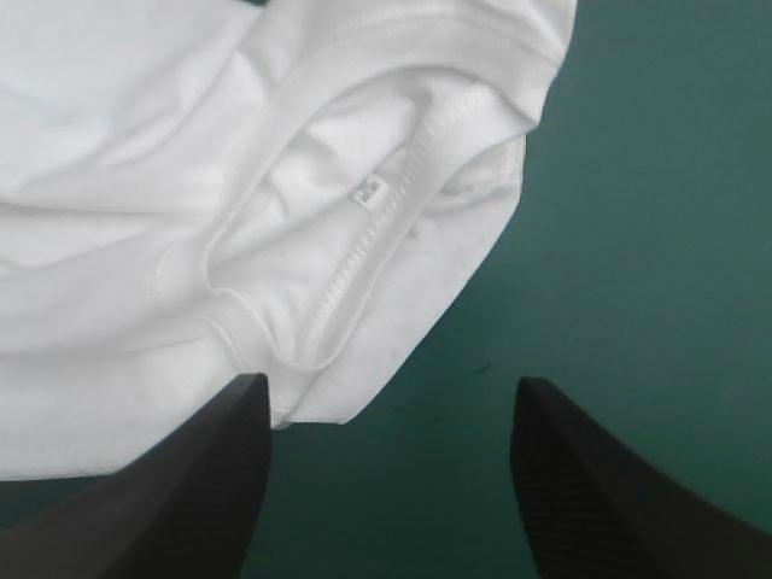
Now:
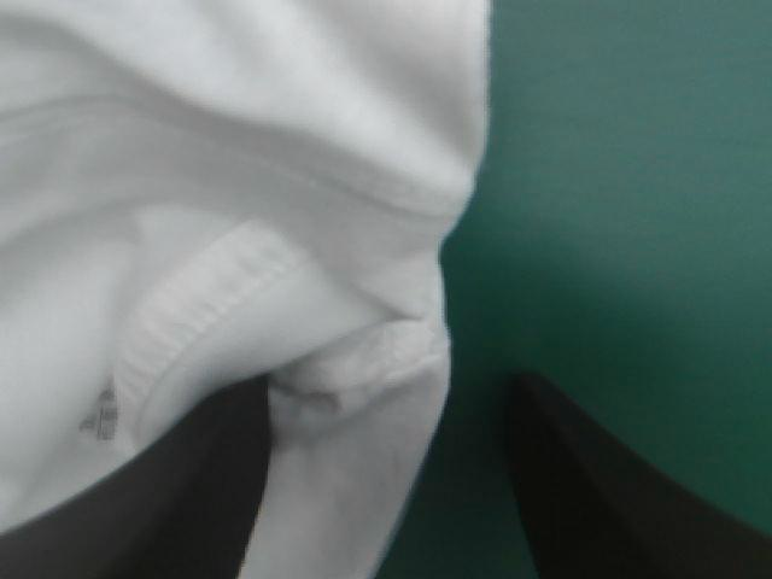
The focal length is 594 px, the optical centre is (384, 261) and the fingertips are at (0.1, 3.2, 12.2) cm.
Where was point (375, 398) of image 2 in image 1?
[493, 190]
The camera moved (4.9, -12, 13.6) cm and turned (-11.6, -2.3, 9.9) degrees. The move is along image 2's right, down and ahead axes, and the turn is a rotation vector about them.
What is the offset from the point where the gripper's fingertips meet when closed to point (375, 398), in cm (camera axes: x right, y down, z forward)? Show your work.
Same point in image 1: (493, 190)
Lens distortion: small
With the camera's turn undone = (493, 190) rotated by (11.6, 2.3, -9.9) degrees = (498, 41)
Shift in y = 41 - 398 = -357 px
Pixels from centre = 41 - 261 = -220 px
Depth = (focal length * move down - pixels from centre * move ahead) / shift = (594 * (-12) - (-220) * 13.6) / (-357) = (-7128 - (-2992)) / (-357) = -4136 / (-357) = 11.6 cm
Right of the camera = (x - centre x) * depth / focal length = (375 - 384) * 11.6 / 594 = -0.2 cm
Down from the camera = (y - centre y) * depth / focal length = (398 - 261) * 11.6 / 594 = 2.7 cm
From the fingertips = (right, down, depth) - fingertips = (-0.2, 2.7, 11.6) - (0.1, 3.2, 12.2) = (-0.3, -0.5, -0.6) cm
Is that point where the fingertips would close? yes
